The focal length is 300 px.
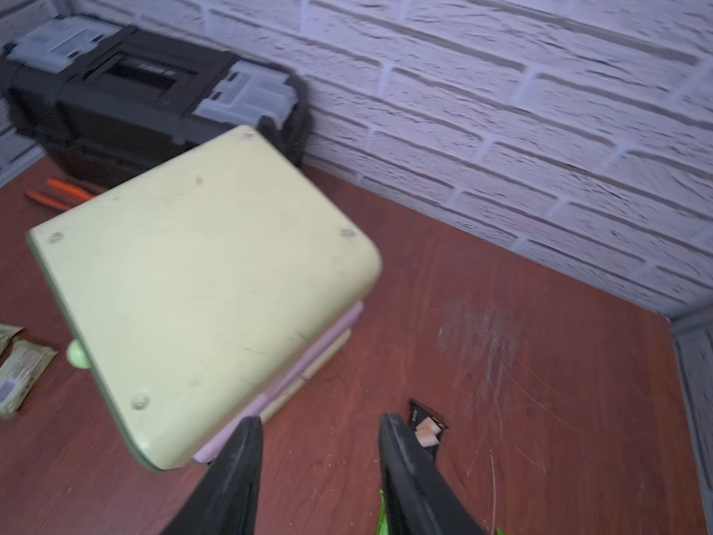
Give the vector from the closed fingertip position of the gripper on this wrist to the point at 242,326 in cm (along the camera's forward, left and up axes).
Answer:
(9.6, 6.6, 1.3)

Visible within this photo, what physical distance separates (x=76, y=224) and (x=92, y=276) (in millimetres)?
48

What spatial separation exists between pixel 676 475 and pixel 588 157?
0.407m

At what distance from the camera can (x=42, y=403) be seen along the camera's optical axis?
1.044ft

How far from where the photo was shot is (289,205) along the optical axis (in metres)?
0.243

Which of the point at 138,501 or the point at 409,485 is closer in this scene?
the point at 409,485

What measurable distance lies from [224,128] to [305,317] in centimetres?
27.4

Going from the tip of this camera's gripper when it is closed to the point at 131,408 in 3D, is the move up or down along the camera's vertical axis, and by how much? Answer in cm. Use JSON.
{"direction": "down", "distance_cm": 2.5}

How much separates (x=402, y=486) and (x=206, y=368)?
144 mm

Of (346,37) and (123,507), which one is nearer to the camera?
(123,507)

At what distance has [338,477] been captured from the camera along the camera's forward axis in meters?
0.352

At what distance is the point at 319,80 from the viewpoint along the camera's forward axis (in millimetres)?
473

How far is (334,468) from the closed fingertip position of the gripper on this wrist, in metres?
0.313

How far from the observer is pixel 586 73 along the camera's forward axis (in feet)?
1.193

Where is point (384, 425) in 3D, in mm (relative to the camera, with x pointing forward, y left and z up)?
(93, -8, -44)

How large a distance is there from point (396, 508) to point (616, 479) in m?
0.512

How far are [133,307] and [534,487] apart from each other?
477mm

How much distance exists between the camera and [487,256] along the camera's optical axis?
1.883 ft

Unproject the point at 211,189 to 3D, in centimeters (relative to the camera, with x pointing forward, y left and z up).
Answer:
(23.9, 12.2, 6.1)

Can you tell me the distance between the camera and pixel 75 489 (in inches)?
11.43

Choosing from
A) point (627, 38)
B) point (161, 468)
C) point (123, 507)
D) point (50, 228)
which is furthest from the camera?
point (627, 38)

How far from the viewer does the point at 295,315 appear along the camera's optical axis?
204mm

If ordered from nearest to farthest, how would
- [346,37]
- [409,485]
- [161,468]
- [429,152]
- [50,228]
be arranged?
[409,485], [161,468], [50,228], [346,37], [429,152]

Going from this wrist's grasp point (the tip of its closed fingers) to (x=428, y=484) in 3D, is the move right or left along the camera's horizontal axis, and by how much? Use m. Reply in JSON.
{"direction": "right", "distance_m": 0.026}

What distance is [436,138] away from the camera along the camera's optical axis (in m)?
0.490

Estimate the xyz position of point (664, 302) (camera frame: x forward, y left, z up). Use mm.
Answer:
(550, -499, -53)

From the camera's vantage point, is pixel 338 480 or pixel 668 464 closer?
pixel 338 480
